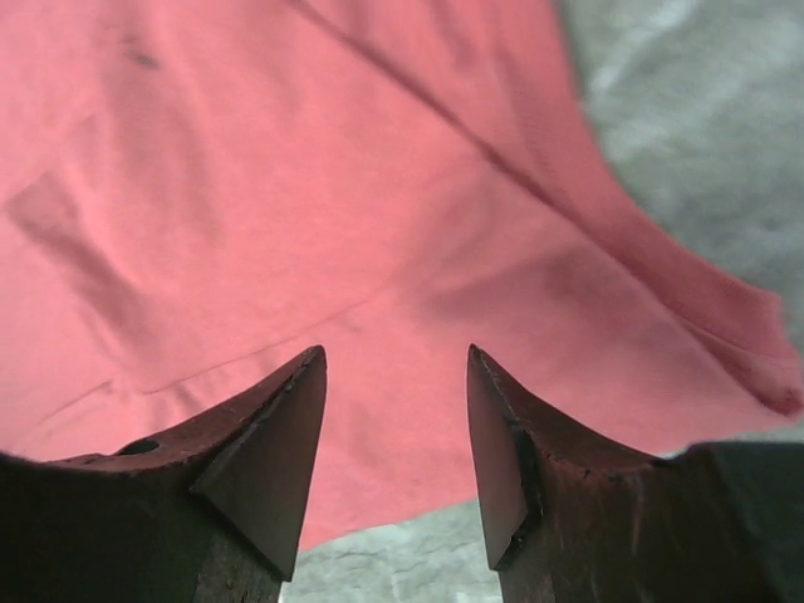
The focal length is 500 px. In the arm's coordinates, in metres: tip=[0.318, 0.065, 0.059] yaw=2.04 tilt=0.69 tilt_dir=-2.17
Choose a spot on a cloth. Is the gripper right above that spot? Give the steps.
Cloth: pixel (244, 182)
Where the gripper would land: (446, 313)
Offset right in the picture ≈ -0.090 m
Offset up in the picture ≈ 0.049 m
Picture right, in the arm's axes = (cos(yaw), sin(yaw)) = (cos(2.04), sin(2.04)) = (-0.452, 0.892)
Picture up, in the arm's axes = (-sin(yaw), cos(yaw)) = (-0.892, -0.452)
Move = offset right × picture right + offset up × picture up = -0.090 × (-0.452, 0.892) + 0.049 × (-0.892, -0.452) = (-0.003, -0.102) m
Target = tip + move = (0.318, 0.065) + (-0.003, -0.102) = (0.315, -0.037) m
Distance to move = √((-0.003)² + (-0.102)²) = 0.102 m
Lined up (within 0.02 m)? 0.102 ≥ 0.02, so no
